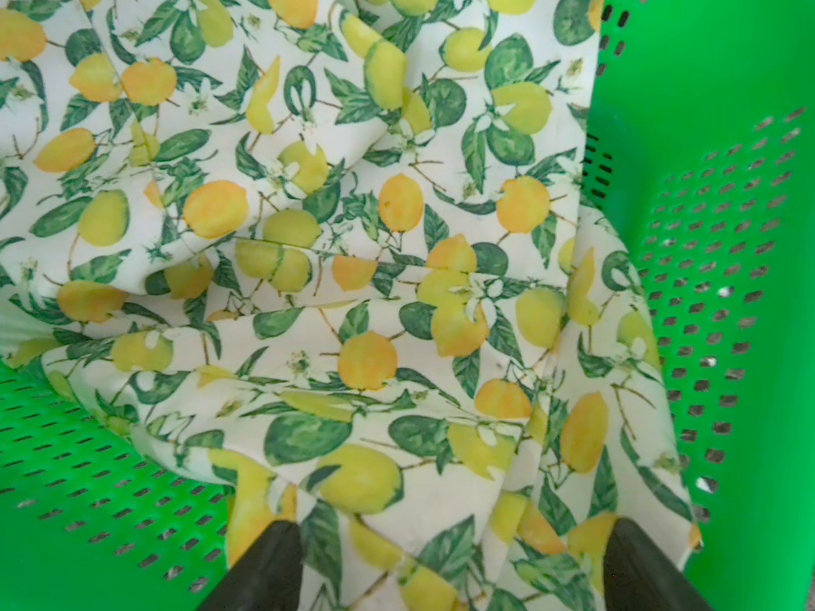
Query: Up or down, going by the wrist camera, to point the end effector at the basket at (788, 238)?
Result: up
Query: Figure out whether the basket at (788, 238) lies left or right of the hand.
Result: right
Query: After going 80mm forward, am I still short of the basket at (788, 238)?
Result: nope
